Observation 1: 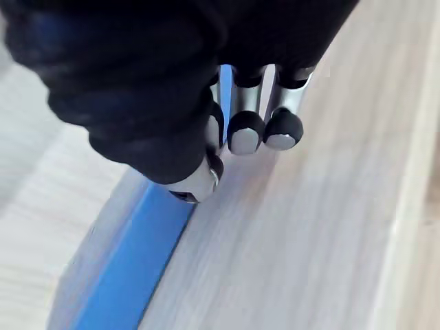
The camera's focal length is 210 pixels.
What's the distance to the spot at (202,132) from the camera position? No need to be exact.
Looks like 69 millimetres.
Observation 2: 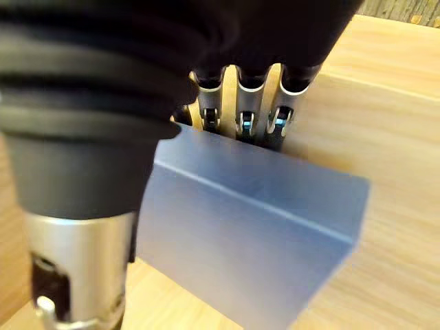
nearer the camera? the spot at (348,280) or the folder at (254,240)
The folder at (254,240) sits closer.
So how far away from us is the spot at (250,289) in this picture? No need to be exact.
The camera is 161 millimetres from the spot at (250,289).
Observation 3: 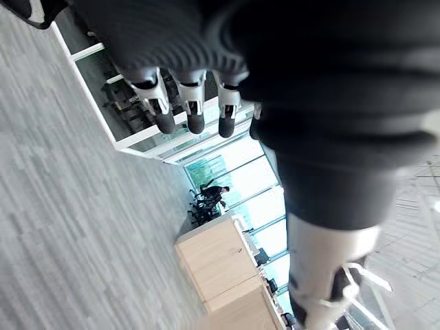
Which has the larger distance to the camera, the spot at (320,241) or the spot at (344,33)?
The spot at (320,241) is the farther one.
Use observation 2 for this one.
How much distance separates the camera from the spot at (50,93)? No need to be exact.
It's about 45 millimetres away.
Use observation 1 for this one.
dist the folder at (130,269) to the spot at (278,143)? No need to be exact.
Estimated: 124 millimetres.
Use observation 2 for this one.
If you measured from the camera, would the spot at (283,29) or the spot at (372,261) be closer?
The spot at (283,29) is closer to the camera.
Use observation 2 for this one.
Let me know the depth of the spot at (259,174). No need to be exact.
Close to 116 millimetres.
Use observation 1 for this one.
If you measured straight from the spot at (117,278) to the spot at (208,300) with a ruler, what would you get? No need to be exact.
I get 61 millimetres.
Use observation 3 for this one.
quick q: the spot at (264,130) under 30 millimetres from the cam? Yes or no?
no
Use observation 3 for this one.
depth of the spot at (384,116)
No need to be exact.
I'd estimate 47 millimetres.
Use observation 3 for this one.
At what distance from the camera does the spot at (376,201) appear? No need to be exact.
It's about 60 millimetres away.
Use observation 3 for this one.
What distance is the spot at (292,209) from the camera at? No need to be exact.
It's 74 millimetres away.
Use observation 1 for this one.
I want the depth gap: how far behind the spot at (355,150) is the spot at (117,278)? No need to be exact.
Close to 23 millimetres.
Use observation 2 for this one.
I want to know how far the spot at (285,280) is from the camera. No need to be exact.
Roughly 133 millimetres.
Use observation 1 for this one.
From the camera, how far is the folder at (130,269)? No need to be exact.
Depth: 139 millimetres.
